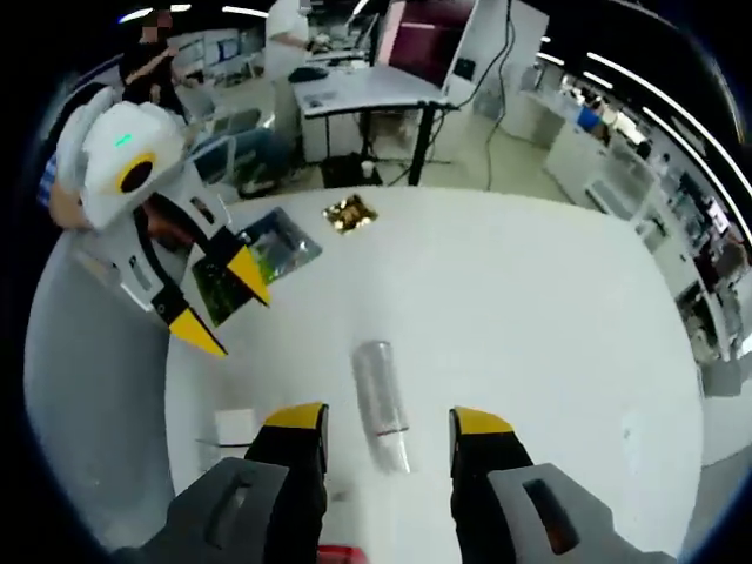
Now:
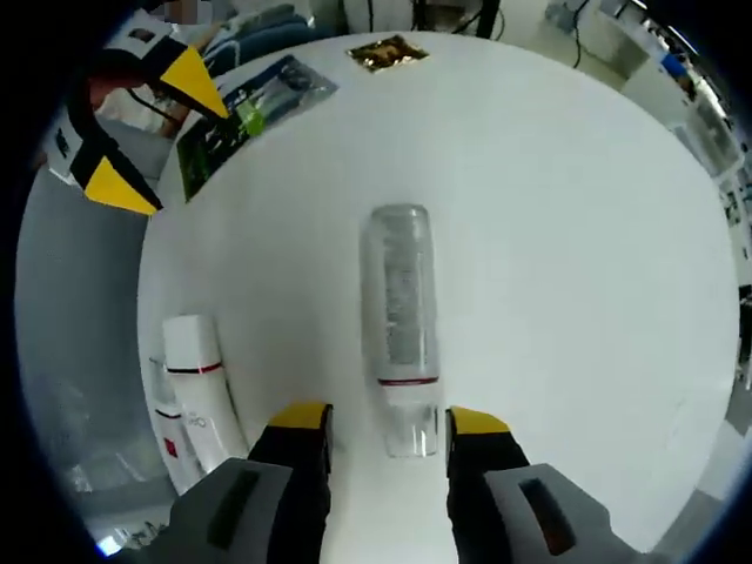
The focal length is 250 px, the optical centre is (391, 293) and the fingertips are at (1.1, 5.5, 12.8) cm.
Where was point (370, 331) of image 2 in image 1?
[366, 414]
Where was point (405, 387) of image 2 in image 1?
[393, 435]
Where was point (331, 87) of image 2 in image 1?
[316, 248]
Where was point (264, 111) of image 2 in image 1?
[270, 261]
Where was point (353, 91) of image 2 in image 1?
[332, 253]
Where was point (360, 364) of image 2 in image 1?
[362, 432]
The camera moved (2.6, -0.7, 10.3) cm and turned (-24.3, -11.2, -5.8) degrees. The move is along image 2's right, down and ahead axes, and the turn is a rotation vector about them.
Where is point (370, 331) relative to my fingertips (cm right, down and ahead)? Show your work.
Same point in image 1: (366, 414)
Lens distortion: too large to triangulate
Depth ≈ 13.4 cm
Right of the camera = (x - centre x) × depth / focal length = (370 - 391) × 13.4 / 250 = -1.1 cm
Down from the camera = (y - centre y) × depth / focal length = (331 - 293) × 13.4 / 250 = 2.0 cm
From the fingertips = (right, down, depth) - fingertips = (-1.1, 2.0, 13.4) - (1.1, 5.5, 12.8) = (-2.2, -3.5, 0.6) cm
Between the fingers? no
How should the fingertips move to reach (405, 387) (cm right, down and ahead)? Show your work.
Same point in image 1: (393, 435)
Lens distortion: too large to triangulate
Depth ≈ 10.7 cm
Right of the camera ≈ 0.7 cm
Down from the camera ≈ 4.2 cm
From the fingertips = (right, down, depth) - fingertips = (0.7, 4.2, 10.7) - (1.1, 5.5, 12.8) = (-0.4, -1.3, -2.1) cm
Between the fingers? maybe
